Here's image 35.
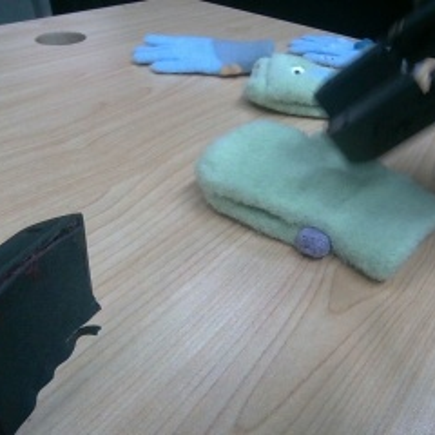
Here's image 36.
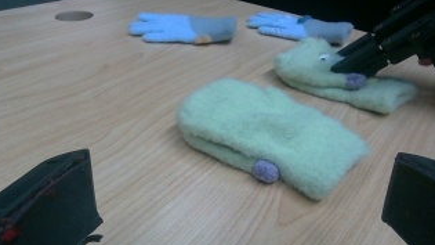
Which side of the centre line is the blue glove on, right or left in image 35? Right
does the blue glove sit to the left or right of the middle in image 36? Right
